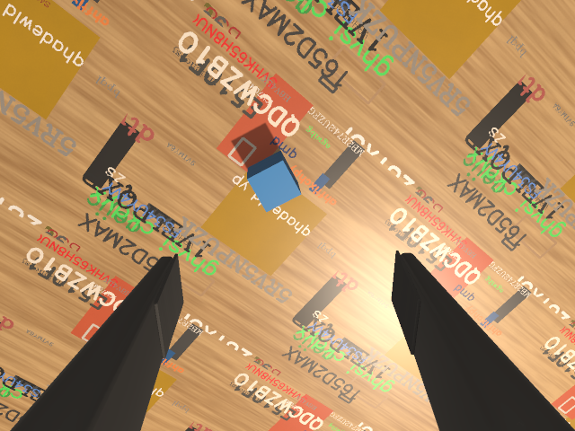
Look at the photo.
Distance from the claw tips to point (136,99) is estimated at 0.235 meters.
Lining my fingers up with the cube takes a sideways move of 0.008 meters left.
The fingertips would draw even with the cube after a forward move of 0.186 meters.
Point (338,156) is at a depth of 0.352 meters.
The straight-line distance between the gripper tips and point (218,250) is 0.239 meters.
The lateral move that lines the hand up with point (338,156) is 0.040 meters right.
